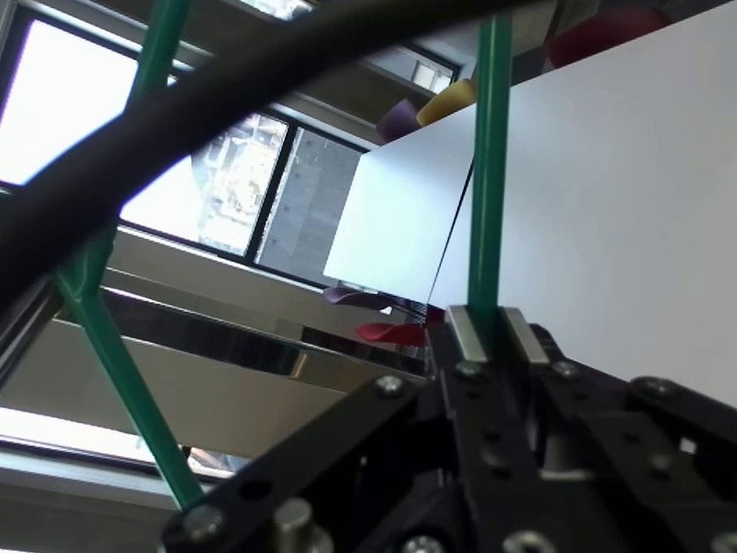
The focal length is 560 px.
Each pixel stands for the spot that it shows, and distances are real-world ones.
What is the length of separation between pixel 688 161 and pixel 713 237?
0.606 ft

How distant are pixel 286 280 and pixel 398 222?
0.956 m

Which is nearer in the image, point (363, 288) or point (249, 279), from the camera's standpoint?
point (363, 288)

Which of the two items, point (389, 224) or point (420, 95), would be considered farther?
point (420, 95)

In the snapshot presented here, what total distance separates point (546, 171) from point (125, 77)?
248.2 cm

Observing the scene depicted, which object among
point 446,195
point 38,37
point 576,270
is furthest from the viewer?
point 38,37

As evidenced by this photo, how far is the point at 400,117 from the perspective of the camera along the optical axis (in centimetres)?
279.0

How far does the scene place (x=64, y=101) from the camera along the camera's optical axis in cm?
295.9

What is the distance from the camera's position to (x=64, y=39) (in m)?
2.907

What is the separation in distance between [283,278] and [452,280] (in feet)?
5.225

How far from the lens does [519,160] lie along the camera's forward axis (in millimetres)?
1623

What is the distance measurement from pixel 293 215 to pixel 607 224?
251.7 centimetres

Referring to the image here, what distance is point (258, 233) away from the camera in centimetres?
341.4

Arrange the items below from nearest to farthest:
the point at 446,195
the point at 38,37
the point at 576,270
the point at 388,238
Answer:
1. the point at 576,270
2. the point at 446,195
3. the point at 388,238
4. the point at 38,37

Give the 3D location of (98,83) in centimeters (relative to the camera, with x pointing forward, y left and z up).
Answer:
(298.4, 144.0, 102.9)

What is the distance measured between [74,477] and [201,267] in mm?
1796

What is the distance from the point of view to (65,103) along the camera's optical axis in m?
2.962

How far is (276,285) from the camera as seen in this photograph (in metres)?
3.084

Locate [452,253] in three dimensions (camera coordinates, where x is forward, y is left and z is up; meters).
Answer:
(1.819, -0.278, 0.076)

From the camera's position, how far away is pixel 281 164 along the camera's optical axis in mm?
3388

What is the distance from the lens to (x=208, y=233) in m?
3.333

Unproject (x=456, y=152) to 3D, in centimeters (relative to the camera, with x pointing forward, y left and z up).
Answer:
(205.0, -32.5, 45.8)
